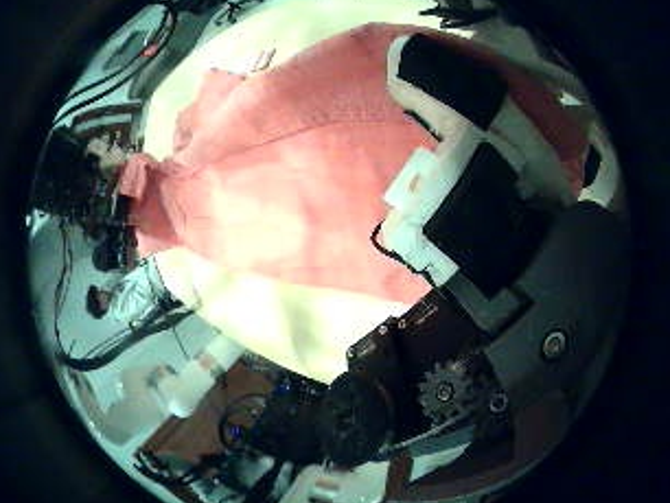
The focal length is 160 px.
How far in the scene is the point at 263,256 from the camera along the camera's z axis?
232mm

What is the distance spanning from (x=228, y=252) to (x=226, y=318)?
207 millimetres

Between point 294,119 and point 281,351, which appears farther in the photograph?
point 281,351

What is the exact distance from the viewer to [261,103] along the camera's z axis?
14.5cm

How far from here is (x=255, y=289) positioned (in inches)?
10.46

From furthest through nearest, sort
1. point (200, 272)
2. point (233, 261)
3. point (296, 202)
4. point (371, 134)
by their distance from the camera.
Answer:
point (200, 272), point (233, 261), point (296, 202), point (371, 134)

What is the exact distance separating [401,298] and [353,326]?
8.5cm

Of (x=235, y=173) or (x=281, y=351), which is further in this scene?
(x=281, y=351)

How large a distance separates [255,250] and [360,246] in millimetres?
156

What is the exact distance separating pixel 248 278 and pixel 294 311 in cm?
9.7

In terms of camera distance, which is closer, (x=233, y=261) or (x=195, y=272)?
(x=233, y=261)

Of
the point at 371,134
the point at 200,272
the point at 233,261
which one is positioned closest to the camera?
the point at 371,134

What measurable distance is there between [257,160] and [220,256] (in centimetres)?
19.2

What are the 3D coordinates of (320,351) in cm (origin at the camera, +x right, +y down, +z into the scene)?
(-2.5, 18.3, 27.6)

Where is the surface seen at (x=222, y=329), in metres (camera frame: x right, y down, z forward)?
(-0.318, 0.225, 0.384)

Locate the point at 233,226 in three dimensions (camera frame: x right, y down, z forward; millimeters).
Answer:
(-159, -39, 230)

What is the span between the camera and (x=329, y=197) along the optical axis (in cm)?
17.4

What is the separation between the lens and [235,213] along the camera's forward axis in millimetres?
219

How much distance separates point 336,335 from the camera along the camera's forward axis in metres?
0.249

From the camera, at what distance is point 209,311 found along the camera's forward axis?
372mm

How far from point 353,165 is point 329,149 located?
3.1 cm

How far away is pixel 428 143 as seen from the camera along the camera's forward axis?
0.411 feet

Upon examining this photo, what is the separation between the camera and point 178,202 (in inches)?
10.13
